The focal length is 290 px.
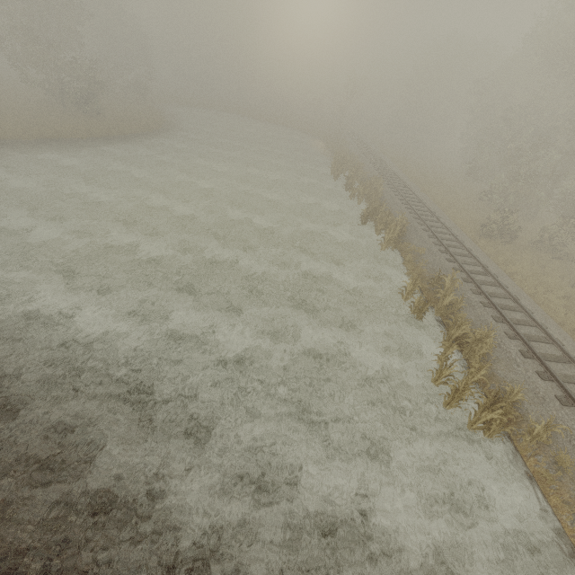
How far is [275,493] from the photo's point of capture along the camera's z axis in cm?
709

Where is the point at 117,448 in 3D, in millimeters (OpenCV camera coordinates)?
(-4307, 4080, 7273)

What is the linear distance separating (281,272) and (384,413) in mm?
8140

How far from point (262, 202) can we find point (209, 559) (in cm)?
1999

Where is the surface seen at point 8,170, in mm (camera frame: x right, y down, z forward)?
(-18466, -7761, 19031)

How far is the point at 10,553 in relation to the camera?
5547 millimetres

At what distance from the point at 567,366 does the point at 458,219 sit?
15.6 m

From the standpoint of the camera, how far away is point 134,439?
7504 mm

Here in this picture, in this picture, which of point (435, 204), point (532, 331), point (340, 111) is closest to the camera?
point (532, 331)

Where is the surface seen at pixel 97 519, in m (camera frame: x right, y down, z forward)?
(-4.07, 4.97, 6.15)

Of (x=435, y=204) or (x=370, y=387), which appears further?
(x=435, y=204)

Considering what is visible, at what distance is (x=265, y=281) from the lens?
14.0m

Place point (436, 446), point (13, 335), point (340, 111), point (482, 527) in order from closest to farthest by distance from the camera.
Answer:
point (482, 527) < point (436, 446) < point (13, 335) < point (340, 111)

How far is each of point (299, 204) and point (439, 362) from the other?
1632cm

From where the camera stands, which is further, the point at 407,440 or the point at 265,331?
the point at 265,331

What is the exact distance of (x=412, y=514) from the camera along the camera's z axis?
7.23m

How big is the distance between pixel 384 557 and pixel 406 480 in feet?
6.27

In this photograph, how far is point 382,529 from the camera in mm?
6875

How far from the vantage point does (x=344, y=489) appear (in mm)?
7422

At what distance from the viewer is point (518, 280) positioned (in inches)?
679

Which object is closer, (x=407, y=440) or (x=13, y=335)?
(x=407, y=440)
